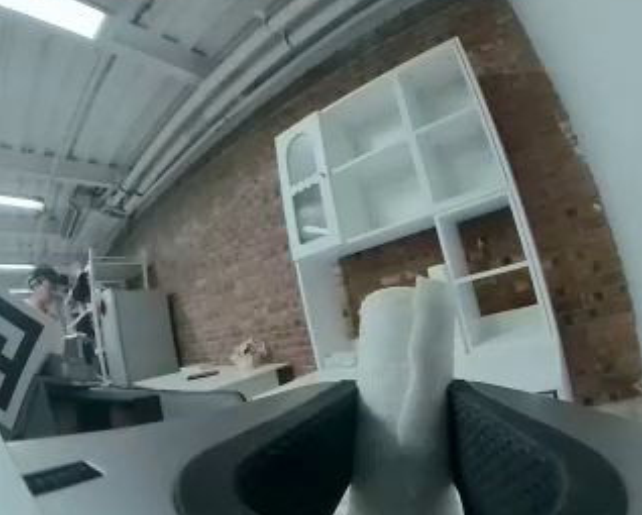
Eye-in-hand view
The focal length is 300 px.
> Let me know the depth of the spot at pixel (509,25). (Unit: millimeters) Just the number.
1016
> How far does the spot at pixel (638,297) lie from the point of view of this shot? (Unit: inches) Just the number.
26.7
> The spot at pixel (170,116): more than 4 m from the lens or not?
No
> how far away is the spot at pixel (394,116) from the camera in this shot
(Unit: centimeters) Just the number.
133.5
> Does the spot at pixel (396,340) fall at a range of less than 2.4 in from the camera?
No
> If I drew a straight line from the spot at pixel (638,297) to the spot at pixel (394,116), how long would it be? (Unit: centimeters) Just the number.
130.0
